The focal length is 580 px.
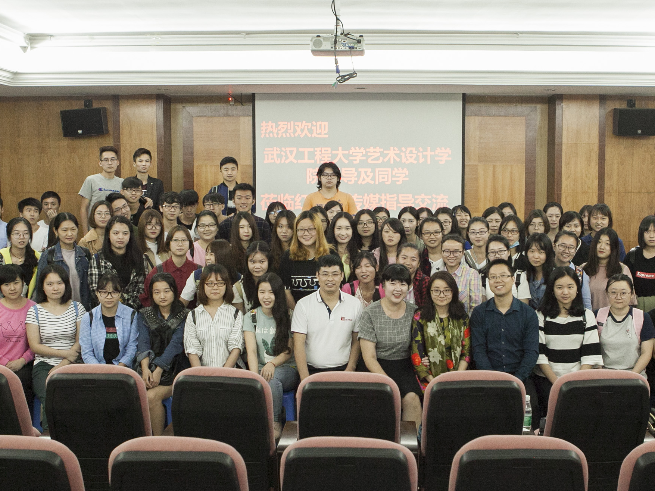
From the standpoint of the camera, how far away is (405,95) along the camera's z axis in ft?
23.5

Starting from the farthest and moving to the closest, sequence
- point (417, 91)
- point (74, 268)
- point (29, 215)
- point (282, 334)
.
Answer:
point (417, 91) → point (29, 215) → point (74, 268) → point (282, 334)

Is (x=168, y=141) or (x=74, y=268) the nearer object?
(x=74, y=268)

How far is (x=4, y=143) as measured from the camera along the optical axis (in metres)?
7.54

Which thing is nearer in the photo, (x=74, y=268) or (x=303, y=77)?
(x=74, y=268)

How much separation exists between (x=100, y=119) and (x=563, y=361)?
19.9ft

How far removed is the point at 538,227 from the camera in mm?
4801

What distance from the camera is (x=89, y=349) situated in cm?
366

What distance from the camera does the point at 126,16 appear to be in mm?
5764

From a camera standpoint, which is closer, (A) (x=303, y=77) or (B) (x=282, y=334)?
(B) (x=282, y=334)

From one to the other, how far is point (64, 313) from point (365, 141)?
4457 millimetres

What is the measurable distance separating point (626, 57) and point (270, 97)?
4.18m

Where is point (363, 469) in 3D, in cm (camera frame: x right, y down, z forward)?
(10, 62, 161)

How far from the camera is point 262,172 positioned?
7.39 metres

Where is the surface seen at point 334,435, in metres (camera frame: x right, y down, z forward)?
(0.03, 0.80, 2.45)

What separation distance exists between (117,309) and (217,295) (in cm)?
64

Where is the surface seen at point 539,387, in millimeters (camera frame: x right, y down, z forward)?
(1249, 835, 3376)

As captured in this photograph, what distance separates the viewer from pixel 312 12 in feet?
18.2

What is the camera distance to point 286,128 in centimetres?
732

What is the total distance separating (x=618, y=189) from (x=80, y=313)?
6316 mm

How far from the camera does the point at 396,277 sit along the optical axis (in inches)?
135

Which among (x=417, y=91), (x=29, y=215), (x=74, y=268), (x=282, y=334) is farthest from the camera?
(x=417, y=91)

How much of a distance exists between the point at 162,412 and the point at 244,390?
4.63ft
